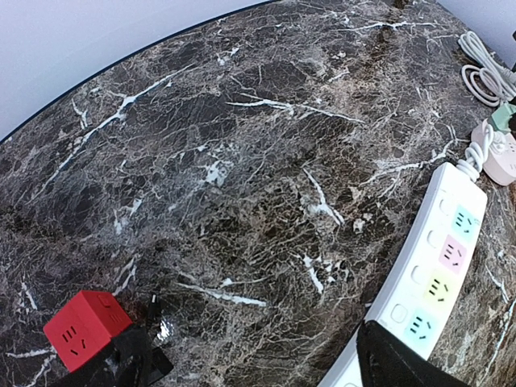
Where should a robot be, left or right of the power strip at (x=413, y=305), to pull it away from the side edge of the picture it's nearest?

left

Turn the picture a quarter turn counterclockwise: would the red cube at (x=92, y=318) be below or above the power strip at (x=413, y=305)?

below

Should a planner that only sees the left half of the picture be able to grasp the red cube at (x=92, y=318)?

yes

